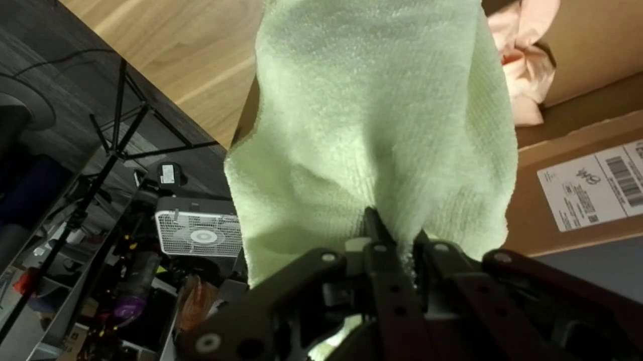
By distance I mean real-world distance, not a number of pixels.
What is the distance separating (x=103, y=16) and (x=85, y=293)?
69.45 inches

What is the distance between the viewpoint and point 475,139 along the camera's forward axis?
15.5 cm

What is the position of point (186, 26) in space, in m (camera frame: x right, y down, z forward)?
(-0.210, -0.240, 0.565)

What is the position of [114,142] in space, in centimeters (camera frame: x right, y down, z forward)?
(-77.0, -14.8, 135.8)

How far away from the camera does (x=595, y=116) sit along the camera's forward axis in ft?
1.775

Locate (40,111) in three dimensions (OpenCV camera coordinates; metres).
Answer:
(-1.313, -0.332, 1.710)

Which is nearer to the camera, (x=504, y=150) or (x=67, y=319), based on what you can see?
(x=504, y=150)

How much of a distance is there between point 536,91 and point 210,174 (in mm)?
1686

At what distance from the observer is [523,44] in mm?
497

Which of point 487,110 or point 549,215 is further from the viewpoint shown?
point 549,215

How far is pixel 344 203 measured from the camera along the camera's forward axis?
15.1 centimetres

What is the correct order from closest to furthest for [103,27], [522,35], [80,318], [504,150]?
1. [504,150]
2. [522,35]
3. [103,27]
4. [80,318]

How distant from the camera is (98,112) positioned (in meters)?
1.711

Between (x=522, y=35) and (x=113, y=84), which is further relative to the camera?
(x=113, y=84)

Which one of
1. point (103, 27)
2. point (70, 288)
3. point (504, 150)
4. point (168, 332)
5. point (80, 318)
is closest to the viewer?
point (504, 150)

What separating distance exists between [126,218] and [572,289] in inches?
91.15

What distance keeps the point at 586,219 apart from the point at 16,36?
191.1cm

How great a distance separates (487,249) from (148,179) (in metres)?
2.143

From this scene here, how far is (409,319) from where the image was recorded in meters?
0.086

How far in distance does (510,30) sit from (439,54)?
0.395 meters

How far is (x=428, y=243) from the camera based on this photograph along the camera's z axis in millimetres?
133

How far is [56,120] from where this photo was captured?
5.816ft

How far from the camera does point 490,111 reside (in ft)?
0.516
